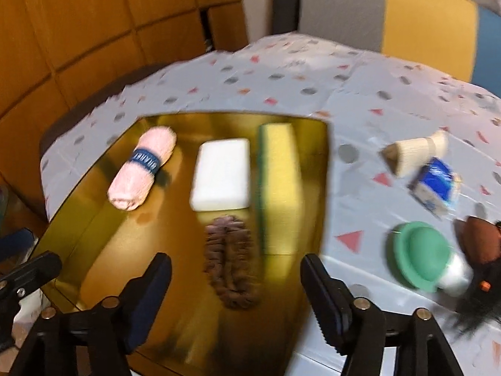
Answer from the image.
[request] Someone wants to drag the tray @ <106, 233> to the green round cap @ <421, 256>. Do they drag it right or left in the picture?
[reply] right
[request] Taking the scrunchie as reference, does the tray @ <106, 233> lie to the right or left of it in the picture?
[reply] left
[request] With the beige roll as the destination, does the green round cap @ <421, 256> travel closer to the camera or farther from the camera?
[reply] farther
[request] Moving the beige roll horizontally to reach the tray @ <106, 233>: right or left?
[reply] left
[request] Is the green round cap @ <421, 256> at a larger or smaller distance from the camera than the tray @ <106, 233>? Say farther or closer.
[reply] closer
[request] Picture-wise, does getting the green round cap @ <421, 256> to the beige roll require moving it down or up?
[reply] up
[request] Would the scrunchie turn out narrow enough for fingers spreading to 2 centimeters?
[reply] no
